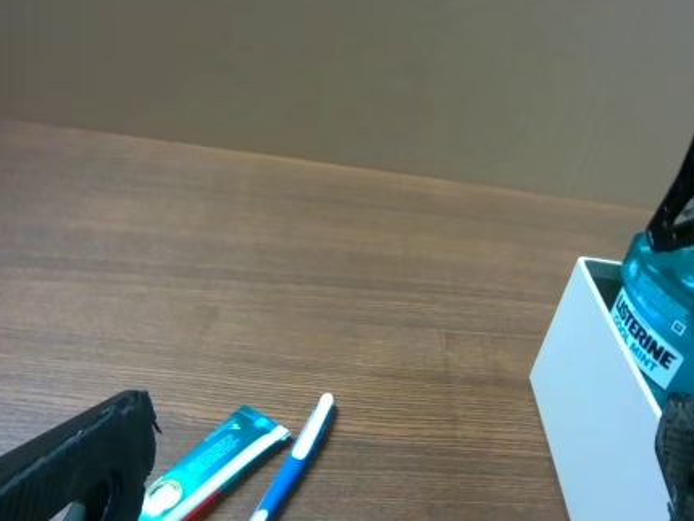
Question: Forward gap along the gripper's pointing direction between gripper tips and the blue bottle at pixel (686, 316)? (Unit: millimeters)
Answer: 136 millimeters in the pointing direction.

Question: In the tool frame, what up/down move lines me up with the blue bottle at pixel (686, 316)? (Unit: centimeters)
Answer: Move 7.4 centimeters down.

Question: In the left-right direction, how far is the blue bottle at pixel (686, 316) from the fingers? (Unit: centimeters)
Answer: Approximately 13.3 centimeters right.

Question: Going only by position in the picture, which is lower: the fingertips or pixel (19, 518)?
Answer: In the picture, pixel (19, 518) appears lower than the fingertips.

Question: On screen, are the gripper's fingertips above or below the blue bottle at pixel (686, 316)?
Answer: The gripper's fingertips appear below the blue bottle at pixel (686, 316) in the picture.

